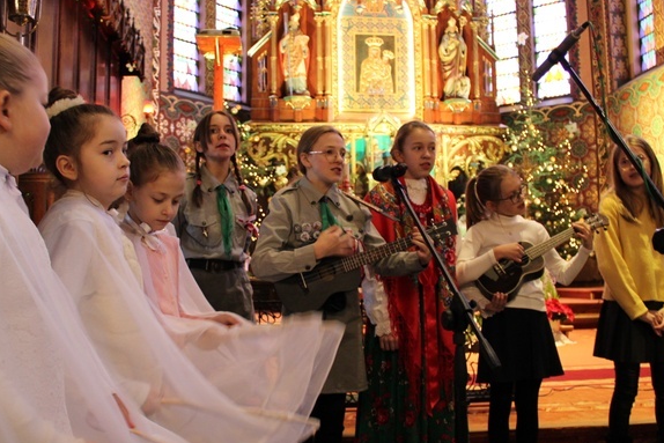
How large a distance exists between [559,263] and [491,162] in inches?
323

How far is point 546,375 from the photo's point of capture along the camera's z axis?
106 inches

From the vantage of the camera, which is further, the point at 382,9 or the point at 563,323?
the point at 382,9

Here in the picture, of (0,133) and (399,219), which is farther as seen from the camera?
(399,219)

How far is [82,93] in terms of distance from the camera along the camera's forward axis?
15.7 feet

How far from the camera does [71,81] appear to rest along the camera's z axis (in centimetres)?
440

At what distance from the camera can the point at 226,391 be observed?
1.53 m

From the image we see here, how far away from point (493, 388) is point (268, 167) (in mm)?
7872

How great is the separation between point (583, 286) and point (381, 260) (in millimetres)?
8364

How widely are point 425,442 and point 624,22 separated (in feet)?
32.6

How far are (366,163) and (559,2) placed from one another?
4.62 meters

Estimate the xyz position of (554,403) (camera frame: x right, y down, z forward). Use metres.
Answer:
(1.35, 1.10, 4.05)

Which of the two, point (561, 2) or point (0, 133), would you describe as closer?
point (0, 133)

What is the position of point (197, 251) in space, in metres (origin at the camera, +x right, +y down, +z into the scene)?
(-0.54, 0.12, 2.66)

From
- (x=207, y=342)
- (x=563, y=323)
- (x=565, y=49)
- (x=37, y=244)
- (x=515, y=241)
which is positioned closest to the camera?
(x=37, y=244)

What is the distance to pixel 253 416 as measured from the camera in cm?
140

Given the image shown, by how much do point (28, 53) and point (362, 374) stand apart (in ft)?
5.59

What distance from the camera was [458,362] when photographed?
82.3 inches

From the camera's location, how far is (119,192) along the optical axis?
155 centimetres

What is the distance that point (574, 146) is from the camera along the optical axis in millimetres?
11239

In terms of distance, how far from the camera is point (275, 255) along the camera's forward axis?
2470 mm

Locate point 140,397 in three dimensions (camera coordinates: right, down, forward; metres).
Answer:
(-0.37, 0.34, 1.29)

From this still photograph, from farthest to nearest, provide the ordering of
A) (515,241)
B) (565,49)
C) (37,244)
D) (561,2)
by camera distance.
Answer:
1. (561,2)
2. (515,241)
3. (565,49)
4. (37,244)
